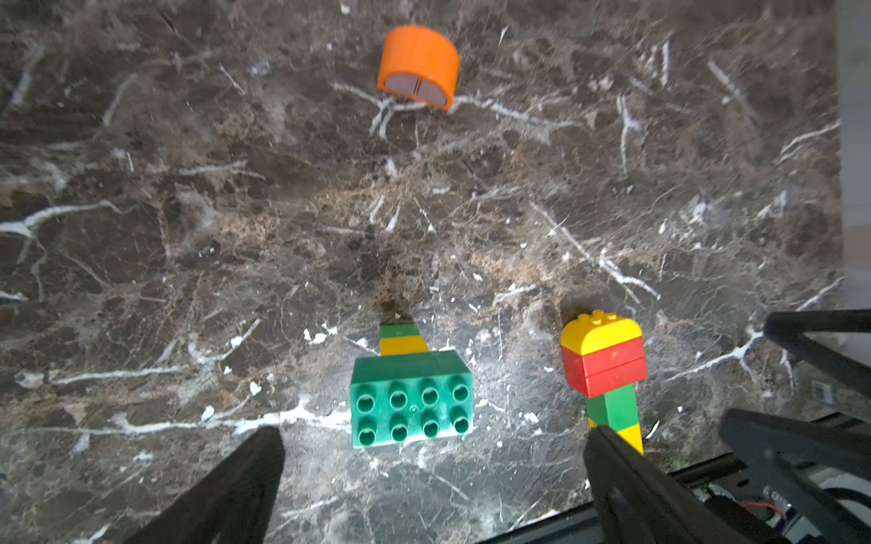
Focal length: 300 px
From the tips of the fingers, how far forward along the approach axis is the small green brick seen at [391, 331]? Tell me briefly.
About 0.140 m, forward only.
Tell me whether the yellow brick seen at [415, 342] sits left of the fingers. (yes/no)
yes
How far forward is the yellow brick seen at [415, 342], measured from the fingertips along where the gripper points? Tell me briefly.
0.112 m ahead.
Would the tool's pointing direction hit within 0.03 m of the small green brick seen at [391, 331]? (yes/no)
no
